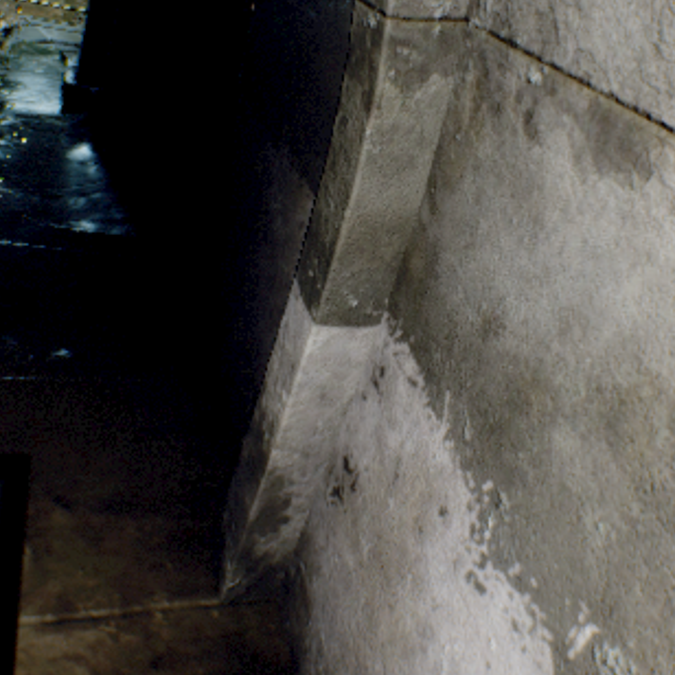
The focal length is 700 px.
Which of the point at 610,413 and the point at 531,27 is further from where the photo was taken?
the point at 531,27

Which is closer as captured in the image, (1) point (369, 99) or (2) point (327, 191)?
(1) point (369, 99)

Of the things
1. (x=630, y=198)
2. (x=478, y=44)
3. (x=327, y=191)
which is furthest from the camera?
(x=327, y=191)

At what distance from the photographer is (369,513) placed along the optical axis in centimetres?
226

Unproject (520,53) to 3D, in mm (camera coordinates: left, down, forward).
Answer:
(-419, -647, 1491)

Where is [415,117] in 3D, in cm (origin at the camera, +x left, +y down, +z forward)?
(-22, -61, 183)

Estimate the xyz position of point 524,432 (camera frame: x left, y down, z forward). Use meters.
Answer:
(-0.42, 0.20, 1.57)

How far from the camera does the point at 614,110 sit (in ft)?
4.04

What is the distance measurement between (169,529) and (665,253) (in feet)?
7.87

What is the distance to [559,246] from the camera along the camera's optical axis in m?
1.43

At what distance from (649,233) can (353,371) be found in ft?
4.18

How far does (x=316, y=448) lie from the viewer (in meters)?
2.50

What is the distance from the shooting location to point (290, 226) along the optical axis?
3.08 m

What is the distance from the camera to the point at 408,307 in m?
2.07

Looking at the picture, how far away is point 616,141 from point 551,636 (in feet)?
3.27

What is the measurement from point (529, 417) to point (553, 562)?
0.95 ft

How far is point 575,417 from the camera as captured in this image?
1.42 metres

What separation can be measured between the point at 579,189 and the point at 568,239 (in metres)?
0.11

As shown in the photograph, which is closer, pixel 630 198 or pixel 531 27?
pixel 630 198

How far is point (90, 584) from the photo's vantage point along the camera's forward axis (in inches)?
108

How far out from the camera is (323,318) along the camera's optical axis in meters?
2.17

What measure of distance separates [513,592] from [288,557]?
1.35 meters

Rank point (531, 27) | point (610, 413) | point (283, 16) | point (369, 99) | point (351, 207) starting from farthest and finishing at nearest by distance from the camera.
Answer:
point (283, 16) > point (351, 207) > point (369, 99) > point (531, 27) > point (610, 413)
